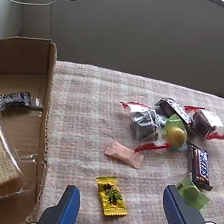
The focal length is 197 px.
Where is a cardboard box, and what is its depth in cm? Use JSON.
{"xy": [49, 105], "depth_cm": 18.4}
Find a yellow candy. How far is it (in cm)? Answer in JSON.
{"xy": [111, 197], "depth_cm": 20.7}
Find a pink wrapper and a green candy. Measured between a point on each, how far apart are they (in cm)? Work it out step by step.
Pink wrapper: at (124, 154), depth ≈ 24.9 cm
Green candy: at (192, 195), depth ≈ 23.1 cm
Gap across the image ≈ 10.1 cm
Depth gap = 24.9 - 23.1 = 1.8 cm
Total distance = sqrt(gap across the image^2 + depth gap^2) = sqrt(10.1^2 + 1.8^2) = 10.3 cm
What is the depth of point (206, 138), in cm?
29.2
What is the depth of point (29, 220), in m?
0.12
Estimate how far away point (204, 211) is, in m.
0.23
